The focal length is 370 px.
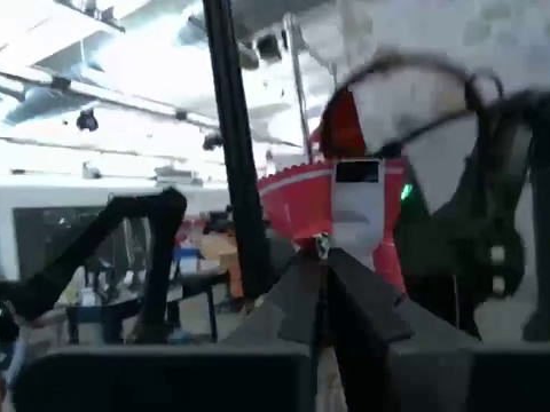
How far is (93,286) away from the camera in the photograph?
2190 mm

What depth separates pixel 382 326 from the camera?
0.206 feet

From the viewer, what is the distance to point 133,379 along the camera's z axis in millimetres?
35

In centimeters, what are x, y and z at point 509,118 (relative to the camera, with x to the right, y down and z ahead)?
(22.5, -8.4, 34.4)

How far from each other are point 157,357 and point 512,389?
3.4 cm

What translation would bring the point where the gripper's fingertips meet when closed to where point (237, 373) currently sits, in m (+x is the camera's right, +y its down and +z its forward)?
(-0.019, -0.003, -0.074)

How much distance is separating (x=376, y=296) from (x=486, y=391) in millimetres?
39

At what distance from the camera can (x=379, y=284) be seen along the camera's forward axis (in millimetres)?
80

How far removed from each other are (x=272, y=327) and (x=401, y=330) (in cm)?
2.2

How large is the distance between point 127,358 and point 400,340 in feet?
0.14

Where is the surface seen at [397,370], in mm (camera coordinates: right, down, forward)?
(18, 24, 54)

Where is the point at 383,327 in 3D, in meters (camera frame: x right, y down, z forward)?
(0.019, 0.021, 0.062)

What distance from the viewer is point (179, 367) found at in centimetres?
3.5

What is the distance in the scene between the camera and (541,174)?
389 mm

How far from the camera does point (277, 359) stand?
0.113 feet

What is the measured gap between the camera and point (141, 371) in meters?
0.04

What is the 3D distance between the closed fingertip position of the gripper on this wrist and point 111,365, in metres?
0.08

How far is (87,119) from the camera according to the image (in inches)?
164.09

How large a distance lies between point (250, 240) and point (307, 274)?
0.45 meters
